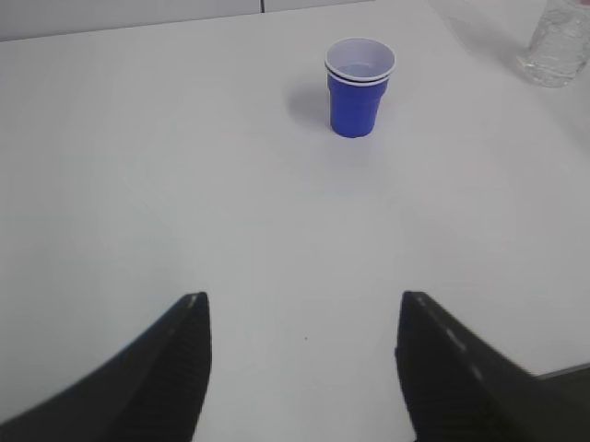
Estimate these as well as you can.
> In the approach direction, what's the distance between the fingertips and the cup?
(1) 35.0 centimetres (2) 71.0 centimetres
1
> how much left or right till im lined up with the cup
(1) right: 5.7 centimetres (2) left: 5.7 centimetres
1
